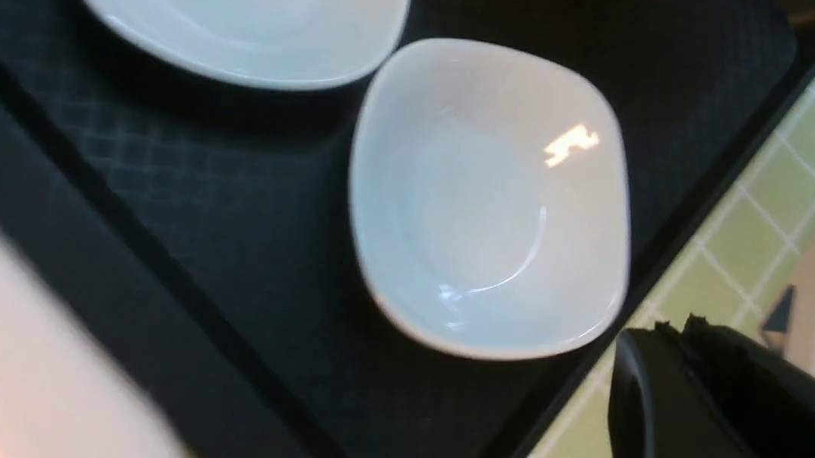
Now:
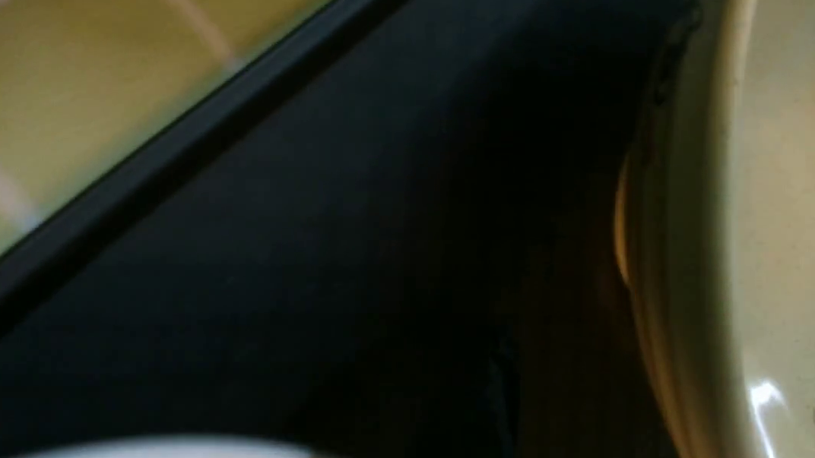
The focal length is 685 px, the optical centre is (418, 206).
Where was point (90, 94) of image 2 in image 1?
out of view
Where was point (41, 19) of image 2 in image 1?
out of view
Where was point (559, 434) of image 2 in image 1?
on the gripper
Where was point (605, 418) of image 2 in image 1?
out of view
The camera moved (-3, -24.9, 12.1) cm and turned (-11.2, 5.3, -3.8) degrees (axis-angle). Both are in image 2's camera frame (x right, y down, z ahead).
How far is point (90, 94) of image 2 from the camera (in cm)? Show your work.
In image 1: out of view, so can't triangulate
Estimated depth: about 13.5 cm
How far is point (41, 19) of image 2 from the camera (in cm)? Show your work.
In image 1: out of view, so can't triangulate
Estimated depth: about 13.3 cm
